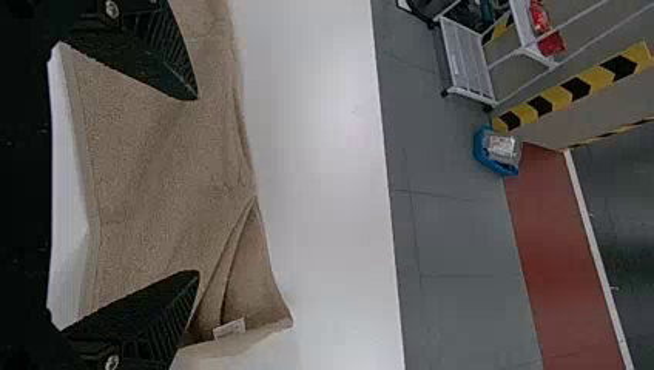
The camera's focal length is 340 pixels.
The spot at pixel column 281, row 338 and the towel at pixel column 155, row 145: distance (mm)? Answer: 239 mm
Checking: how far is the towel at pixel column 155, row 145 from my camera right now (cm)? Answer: Its depth is about 33.9 cm.
